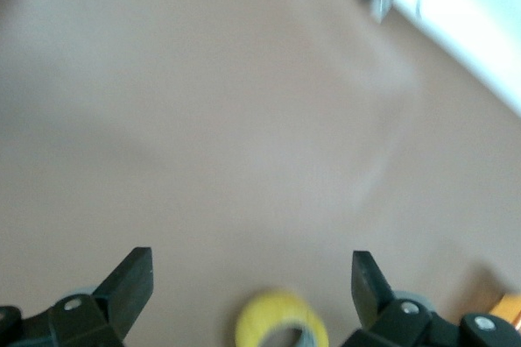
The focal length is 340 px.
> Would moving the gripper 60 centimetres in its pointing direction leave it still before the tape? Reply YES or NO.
NO
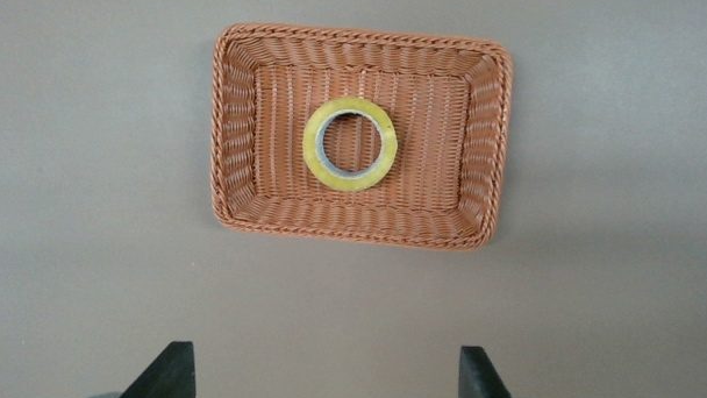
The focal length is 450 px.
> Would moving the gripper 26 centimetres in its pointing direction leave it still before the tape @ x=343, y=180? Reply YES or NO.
YES
